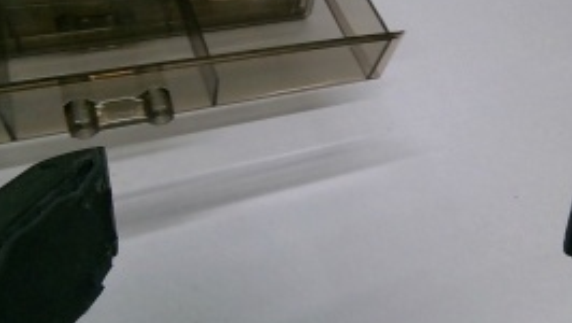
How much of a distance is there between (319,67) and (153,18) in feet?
0.304

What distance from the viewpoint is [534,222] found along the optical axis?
0.716ft

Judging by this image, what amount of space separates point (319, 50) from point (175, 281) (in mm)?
102

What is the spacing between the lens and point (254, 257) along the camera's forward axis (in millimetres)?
187

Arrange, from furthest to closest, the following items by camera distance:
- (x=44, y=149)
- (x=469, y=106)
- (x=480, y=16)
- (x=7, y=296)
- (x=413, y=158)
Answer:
(x=480, y=16) → (x=469, y=106) → (x=413, y=158) → (x=44, y=149) → (x=7, y=296)

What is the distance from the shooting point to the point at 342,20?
0.213 m

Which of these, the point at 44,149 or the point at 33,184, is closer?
the point at 33,184

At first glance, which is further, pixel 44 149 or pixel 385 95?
pixel 385 95

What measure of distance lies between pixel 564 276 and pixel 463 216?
5.2 centimetres

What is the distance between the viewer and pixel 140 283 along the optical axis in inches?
6.91

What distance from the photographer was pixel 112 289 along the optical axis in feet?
0.566

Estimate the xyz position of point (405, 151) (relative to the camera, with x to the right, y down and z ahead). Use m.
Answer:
(0.059, -0.005, 0.229)

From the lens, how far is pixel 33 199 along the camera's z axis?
2.82 inches

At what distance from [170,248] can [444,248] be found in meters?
0.116

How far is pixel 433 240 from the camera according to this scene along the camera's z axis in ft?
0.669

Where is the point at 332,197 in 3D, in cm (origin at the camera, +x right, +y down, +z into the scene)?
(2.1, 1.6, 20.8)

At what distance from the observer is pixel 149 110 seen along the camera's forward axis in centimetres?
16.2

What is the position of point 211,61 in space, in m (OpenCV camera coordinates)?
(-0.025, -0.034, 0.161)

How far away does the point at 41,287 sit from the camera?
7.1cm

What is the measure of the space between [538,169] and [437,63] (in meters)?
0.081

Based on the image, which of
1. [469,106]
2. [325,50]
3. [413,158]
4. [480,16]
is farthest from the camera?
[480,16]

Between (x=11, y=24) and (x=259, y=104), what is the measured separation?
11.3 centimetres

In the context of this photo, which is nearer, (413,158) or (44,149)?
(44,149)
